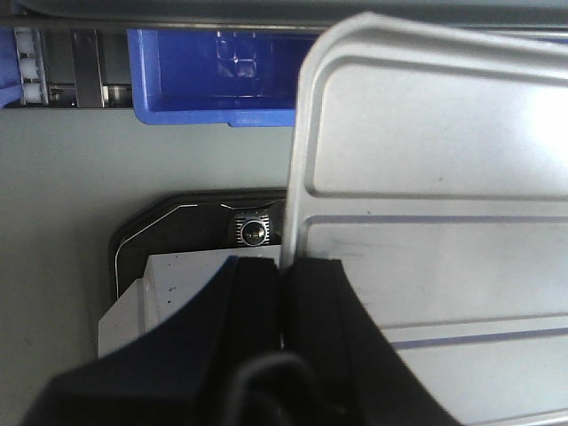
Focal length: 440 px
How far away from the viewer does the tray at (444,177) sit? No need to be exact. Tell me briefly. The estimated depth of the tray at (444,177) from the camera is 0.12 m.
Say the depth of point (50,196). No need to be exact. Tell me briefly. In this image, the depth of point (50,196) is roughly 0.88 m.
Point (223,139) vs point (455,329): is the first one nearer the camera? no
